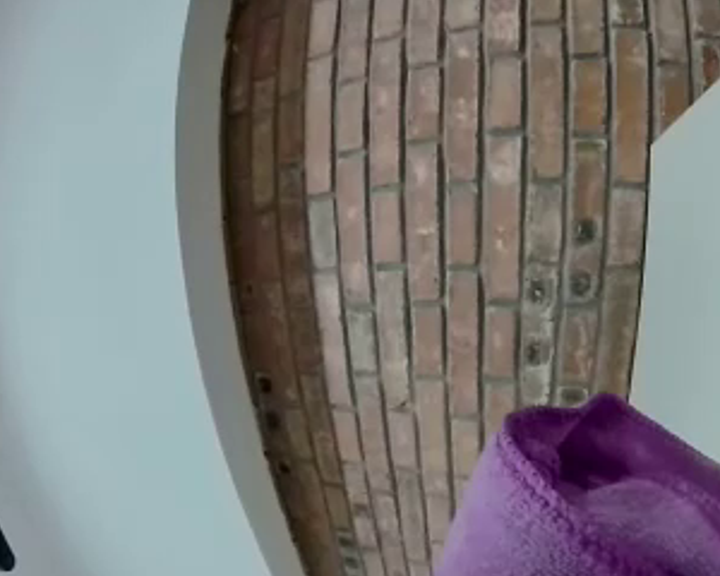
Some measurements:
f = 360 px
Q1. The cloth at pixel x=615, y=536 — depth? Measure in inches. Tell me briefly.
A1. 2.1 in, roughly.

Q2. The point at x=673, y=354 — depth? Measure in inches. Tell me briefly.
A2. 11.4 in, roughly.

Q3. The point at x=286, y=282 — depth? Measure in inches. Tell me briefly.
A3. 27.5 in, roughly.

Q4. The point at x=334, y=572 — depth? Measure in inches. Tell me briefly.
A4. 29.8 in, roughly.

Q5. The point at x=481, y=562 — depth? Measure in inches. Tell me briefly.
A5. 2.8 in, roughly.

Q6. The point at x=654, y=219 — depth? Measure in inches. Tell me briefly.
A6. 15.2 in, roughly.

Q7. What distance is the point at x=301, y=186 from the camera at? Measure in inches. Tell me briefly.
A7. Roughly 26.3 in.

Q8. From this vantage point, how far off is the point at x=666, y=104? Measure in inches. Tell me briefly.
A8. About 15.4 in from the camera.

